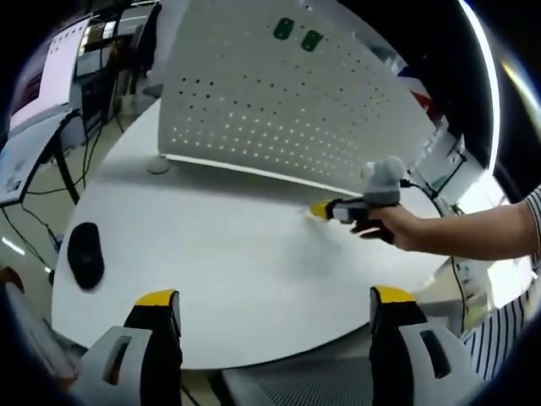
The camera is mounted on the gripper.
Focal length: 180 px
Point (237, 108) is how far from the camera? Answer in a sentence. It's roughly 12 in from the lens.
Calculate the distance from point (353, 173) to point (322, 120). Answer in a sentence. That's roughly 8 in.
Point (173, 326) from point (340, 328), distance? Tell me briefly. Approximately 11 in.
